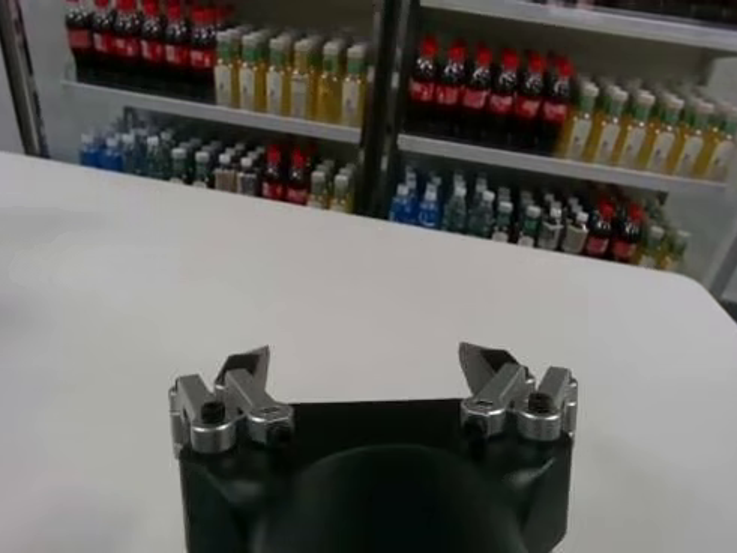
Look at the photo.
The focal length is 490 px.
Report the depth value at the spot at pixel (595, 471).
32.0 cm
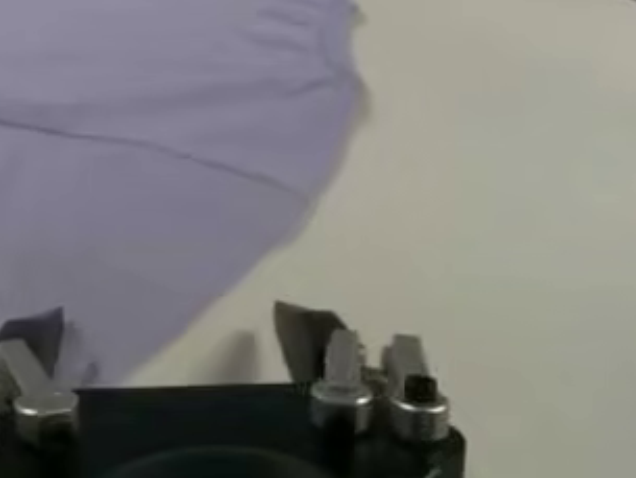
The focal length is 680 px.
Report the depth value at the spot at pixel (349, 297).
27.4 cm
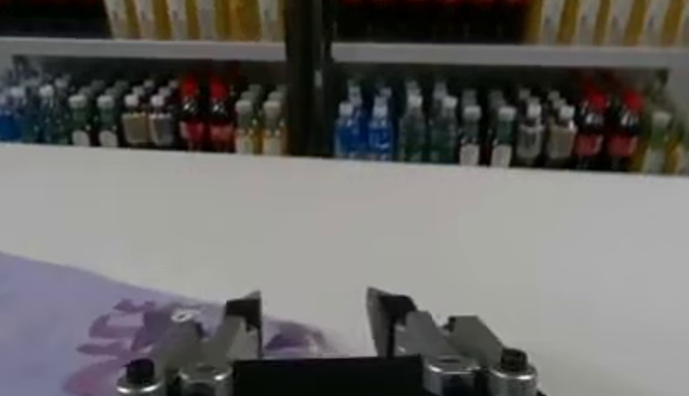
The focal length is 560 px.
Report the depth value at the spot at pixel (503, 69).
152.4 cm
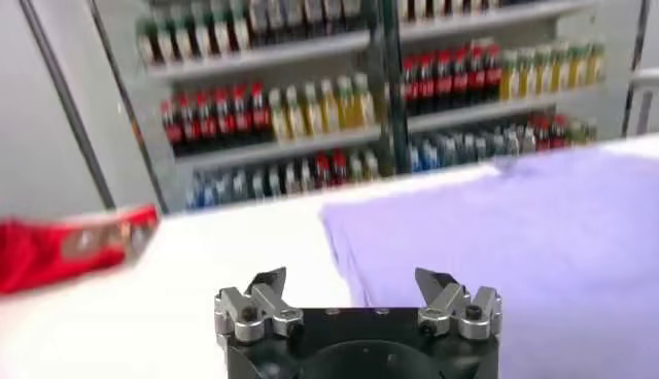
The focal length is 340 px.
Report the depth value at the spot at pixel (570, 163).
51.3 cm
